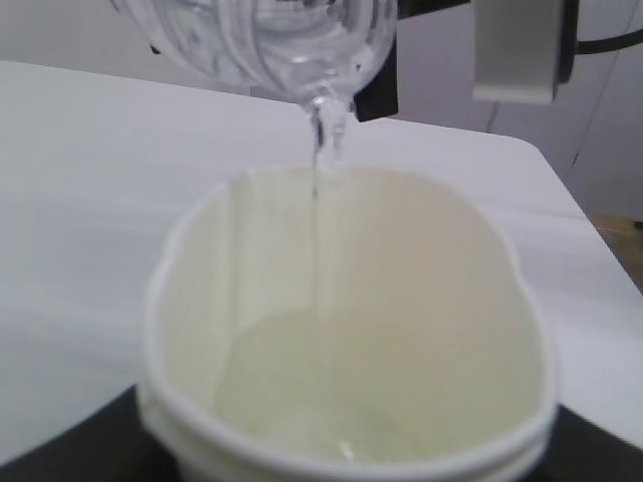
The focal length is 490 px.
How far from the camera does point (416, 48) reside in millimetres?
1210

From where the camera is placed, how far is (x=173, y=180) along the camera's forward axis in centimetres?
34.5

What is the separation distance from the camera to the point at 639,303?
283 mm

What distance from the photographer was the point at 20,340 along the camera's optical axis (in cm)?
20.8

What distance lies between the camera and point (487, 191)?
15.41 inches

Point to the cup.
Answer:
(422, 291)

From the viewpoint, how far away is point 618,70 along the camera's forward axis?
49.96 inches

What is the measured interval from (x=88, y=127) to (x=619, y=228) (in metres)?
1.549

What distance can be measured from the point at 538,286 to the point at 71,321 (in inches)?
9.61

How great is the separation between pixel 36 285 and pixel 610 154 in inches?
58.95

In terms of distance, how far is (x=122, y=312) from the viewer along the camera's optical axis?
0.229 meters

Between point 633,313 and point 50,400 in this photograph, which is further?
point 633,313

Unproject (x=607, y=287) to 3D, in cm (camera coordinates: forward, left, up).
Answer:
(29.3, -16.8, -3.7)

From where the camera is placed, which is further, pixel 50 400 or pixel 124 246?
pixel 124 246

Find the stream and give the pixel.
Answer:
(323,162)

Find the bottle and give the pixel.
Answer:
(261, 39)

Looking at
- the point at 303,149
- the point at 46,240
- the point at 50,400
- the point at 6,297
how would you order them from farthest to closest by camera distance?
the point at 303,149 > the point at 46,240 > the point at 6,297 > the point at 50,400

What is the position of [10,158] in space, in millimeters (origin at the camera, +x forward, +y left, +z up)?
(345, 215, 46)

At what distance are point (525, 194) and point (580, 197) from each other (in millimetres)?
1221

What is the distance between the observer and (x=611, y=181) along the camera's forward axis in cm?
142.9
